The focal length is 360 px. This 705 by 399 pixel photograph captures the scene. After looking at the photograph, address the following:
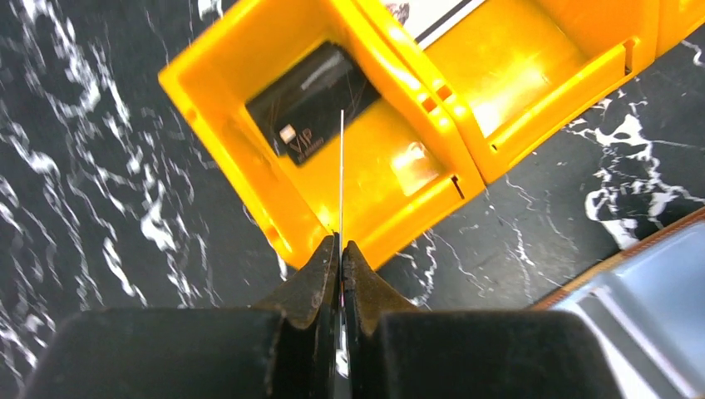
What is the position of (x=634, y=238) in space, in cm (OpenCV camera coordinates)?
(19.5, 2.4, 23.9)

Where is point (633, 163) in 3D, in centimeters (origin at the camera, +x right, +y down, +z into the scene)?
(19.4, -2.7, 24.0)

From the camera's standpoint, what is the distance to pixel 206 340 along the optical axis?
0.032m

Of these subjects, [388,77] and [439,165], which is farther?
[439,165]

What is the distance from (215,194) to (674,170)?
0.333m

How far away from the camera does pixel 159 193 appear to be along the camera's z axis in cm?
31.1

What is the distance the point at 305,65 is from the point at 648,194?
25.7 centimetres

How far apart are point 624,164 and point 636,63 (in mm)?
67

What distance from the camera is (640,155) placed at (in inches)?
9.39

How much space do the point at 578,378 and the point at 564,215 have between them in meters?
0.256

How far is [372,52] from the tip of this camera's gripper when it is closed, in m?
0.114

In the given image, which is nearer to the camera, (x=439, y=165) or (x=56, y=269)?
(x=439, y=165)

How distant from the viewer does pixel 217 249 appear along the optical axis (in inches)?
11.81

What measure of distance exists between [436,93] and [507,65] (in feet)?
0.327

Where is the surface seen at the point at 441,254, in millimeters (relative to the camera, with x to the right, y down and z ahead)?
(70, 38, 264)

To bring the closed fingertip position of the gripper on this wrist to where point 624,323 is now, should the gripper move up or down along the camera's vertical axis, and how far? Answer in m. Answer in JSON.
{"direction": "down", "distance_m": 0.061}

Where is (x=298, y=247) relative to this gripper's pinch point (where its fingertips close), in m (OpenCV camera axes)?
(-0.026, 0.009, 0.066)

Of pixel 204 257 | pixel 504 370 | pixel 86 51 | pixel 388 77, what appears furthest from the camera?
pixel 86 51

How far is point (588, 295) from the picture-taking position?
0.773 ft

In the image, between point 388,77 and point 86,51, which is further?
point 86,51

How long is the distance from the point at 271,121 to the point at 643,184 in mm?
267

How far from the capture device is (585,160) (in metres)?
0.245

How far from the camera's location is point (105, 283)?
0.322m

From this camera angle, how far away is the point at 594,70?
204 millimetres

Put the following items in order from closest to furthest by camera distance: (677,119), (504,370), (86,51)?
(504,370) < (677,119) < (86,51)

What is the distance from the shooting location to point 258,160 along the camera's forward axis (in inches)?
10.09

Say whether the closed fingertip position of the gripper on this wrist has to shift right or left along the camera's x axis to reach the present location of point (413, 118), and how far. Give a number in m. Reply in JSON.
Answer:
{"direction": "right", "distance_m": 0.044}
